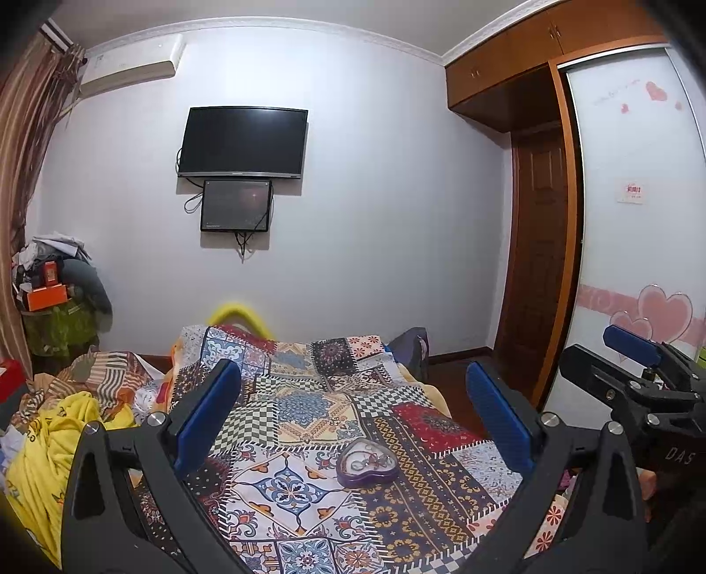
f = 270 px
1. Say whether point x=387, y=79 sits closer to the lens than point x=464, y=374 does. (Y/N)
Y
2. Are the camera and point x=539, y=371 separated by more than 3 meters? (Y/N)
N
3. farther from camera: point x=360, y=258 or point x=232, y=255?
Point x=360, y=258
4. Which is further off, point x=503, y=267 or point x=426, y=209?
Point x=503, y=267
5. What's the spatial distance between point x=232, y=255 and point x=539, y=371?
Approx. 2.26 meters
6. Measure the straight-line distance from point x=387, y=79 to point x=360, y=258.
Approx. 1.33 meters
